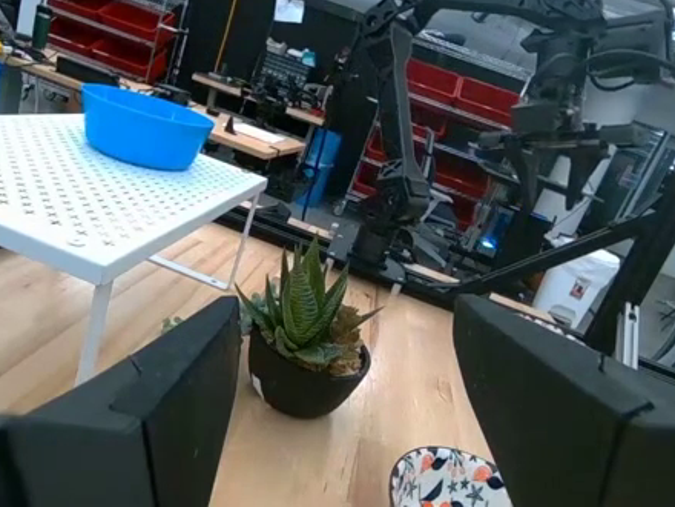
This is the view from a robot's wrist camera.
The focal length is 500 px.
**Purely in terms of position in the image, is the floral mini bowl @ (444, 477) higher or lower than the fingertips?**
In the image, the floral mini bowl @ (444, 477) appears lower than the fingertips.

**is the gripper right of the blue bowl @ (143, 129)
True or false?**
true

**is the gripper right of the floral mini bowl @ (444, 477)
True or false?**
false

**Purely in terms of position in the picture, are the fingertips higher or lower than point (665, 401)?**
In the picture, the fingertips appear higher than point (665, 401).

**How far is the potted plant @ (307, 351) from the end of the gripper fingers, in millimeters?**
approx 259 millimeters

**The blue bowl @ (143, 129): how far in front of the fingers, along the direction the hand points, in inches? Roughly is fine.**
The blue bowl @ (143, 129): 13 inches.

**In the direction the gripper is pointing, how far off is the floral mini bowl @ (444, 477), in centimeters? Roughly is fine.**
Around 15 centimeters to go.

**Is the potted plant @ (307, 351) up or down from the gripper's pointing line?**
Move down.

